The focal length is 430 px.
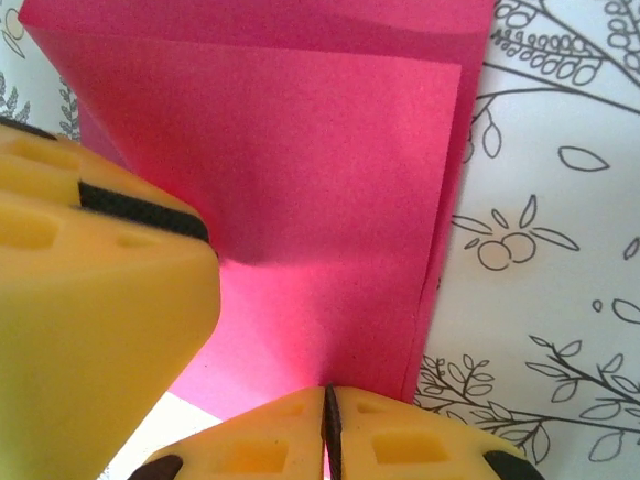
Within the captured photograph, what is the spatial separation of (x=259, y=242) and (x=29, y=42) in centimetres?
8.4

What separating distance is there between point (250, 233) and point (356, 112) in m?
0.03

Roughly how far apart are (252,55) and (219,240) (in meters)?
0.04

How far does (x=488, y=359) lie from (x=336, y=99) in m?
0.05

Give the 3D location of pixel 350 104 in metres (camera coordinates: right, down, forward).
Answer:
(0.005, -0.022, 0.069)

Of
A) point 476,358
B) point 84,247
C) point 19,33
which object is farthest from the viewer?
point 19,33

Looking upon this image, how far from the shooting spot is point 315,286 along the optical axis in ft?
0.27

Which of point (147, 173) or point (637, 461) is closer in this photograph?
point (637, 461)

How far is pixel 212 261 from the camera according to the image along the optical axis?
6.7 cm

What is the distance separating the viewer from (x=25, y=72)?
11.4 centimetres

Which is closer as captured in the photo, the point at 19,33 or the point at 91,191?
the point at 91,191

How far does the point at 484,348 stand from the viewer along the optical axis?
0.07m

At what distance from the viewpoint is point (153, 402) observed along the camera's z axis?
61 millimetres

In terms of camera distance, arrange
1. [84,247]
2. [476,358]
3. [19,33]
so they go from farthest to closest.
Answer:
[19,33] → [476,358] → [84,247]

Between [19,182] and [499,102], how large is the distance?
7.2 cm

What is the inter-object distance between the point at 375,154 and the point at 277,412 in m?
0.05

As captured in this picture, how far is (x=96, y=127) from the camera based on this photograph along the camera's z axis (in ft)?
0.34

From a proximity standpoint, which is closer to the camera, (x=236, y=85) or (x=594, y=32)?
(x=594, y=32)

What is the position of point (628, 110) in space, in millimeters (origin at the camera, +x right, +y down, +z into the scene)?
(41, -17, 56)

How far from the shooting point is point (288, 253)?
0.275 ft

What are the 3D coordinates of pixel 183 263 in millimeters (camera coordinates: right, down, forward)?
(-19, 3, 60)

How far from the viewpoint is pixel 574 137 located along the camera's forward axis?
2.35 inches

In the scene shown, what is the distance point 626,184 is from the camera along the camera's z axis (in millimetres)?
58
